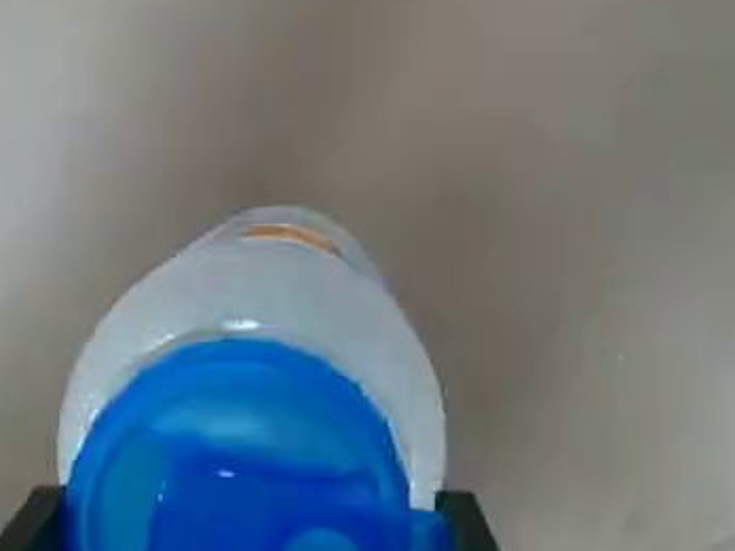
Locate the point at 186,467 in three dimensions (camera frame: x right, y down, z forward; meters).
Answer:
(-0.030, 0.032, 0.136)

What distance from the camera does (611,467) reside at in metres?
0.41

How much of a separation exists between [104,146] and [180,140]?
1.41 inches

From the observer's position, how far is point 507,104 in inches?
14.70

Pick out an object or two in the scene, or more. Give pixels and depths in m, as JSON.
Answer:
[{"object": "blue cap", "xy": [235, 535], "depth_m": 0.136}]

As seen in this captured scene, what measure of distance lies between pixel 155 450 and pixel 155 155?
0.846 ft

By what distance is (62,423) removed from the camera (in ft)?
0.52

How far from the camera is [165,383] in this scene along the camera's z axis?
13.9cm

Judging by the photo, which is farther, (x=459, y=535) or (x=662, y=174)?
(x=662, y=174)

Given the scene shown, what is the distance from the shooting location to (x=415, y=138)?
1.230 feet

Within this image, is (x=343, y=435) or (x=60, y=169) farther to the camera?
(x=60, y=169)

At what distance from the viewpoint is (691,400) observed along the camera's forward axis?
403 mm

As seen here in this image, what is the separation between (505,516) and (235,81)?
0.25 meters

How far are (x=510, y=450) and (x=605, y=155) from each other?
147 mm

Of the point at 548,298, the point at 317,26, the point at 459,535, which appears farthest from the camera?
the point at 548,298

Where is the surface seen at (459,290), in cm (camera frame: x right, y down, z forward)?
(4.2, 0.7, 38.9)

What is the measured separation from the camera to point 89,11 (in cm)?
35.8

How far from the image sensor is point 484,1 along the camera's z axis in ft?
1.19
